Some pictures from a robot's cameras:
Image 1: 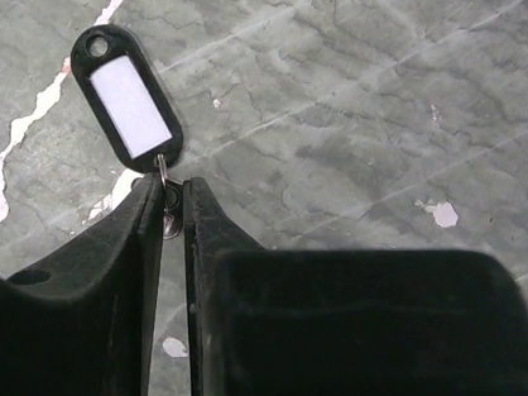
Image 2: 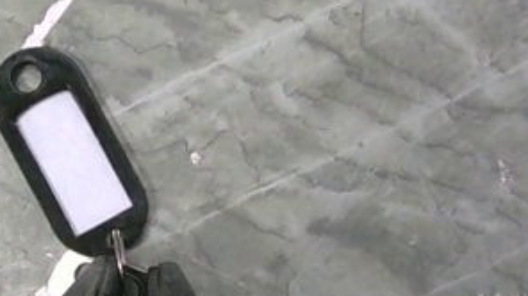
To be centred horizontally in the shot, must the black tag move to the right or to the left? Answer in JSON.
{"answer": "right"}
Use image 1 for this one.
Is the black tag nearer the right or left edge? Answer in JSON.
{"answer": "left"}
